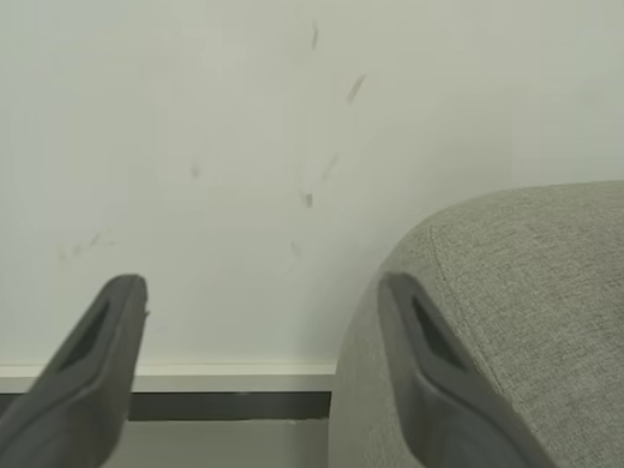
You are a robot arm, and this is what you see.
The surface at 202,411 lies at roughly 0.550 m from the camera.
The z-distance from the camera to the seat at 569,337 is 0.213 m.
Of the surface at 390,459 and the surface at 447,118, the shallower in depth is the surface at 390,459.
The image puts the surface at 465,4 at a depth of 0.400 m.
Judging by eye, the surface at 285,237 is 0.474 m from the camera.
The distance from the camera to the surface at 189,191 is 0.449 m.
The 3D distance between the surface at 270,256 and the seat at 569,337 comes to 0.299 m.
